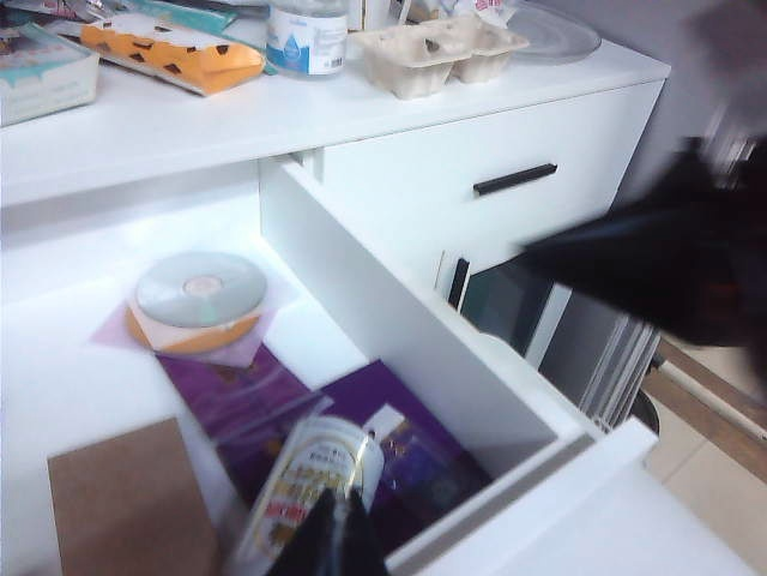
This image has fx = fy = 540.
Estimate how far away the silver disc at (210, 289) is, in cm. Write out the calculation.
Actual span: about 11.9 cm
Edges: (137, 289), (265, 289)
Span in the image = 265 - 137 = 128 px
Distance from the camera = focal length * actual span / span in the image = 540 * 11.9 / 128 = 50.2 cm
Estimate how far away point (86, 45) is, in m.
0.525
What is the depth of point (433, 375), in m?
0.417
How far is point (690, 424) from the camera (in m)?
1.426
